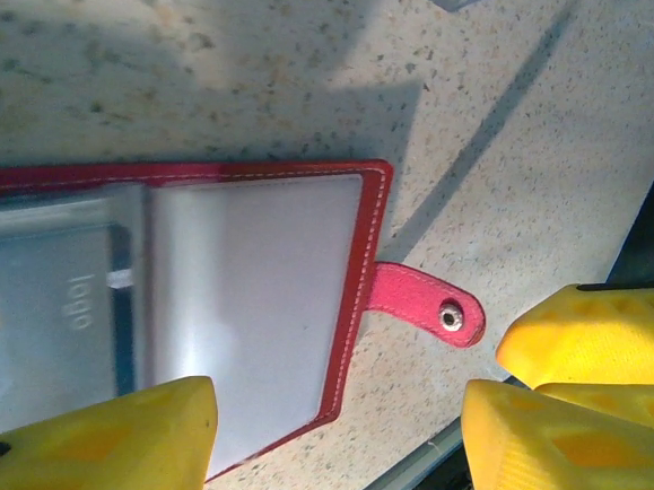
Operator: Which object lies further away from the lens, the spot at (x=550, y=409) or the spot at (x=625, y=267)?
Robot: The spot at (x=625, y=267).
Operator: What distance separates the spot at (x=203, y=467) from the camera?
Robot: Approximately 8.8 cm.
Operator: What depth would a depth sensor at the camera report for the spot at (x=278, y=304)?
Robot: Approximately 12.8 cm.
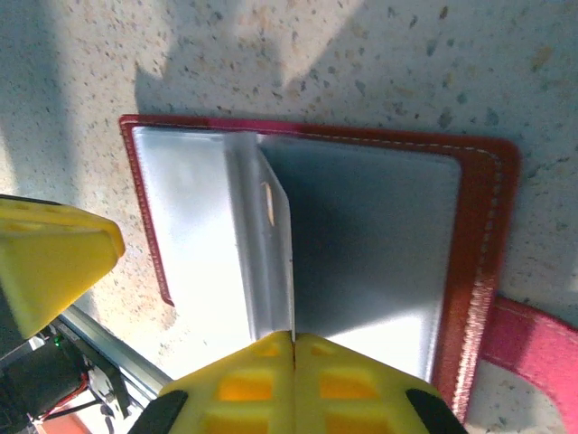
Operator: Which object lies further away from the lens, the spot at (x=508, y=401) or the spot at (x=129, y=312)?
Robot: The spot at (x=129, y=312).
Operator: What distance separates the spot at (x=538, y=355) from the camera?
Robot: Approximately 8.8 cm.
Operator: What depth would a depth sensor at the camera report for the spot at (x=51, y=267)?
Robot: Approximately 11.6 cm.
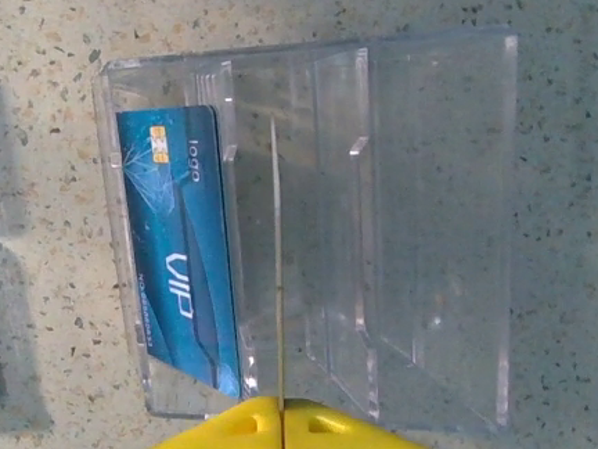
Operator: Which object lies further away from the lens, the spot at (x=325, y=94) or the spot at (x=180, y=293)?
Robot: The spot at (x=325, y=94).
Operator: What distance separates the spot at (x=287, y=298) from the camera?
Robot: Approximately 19.5 cm.
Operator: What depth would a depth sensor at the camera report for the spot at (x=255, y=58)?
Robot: Approximately 18.1 cm.
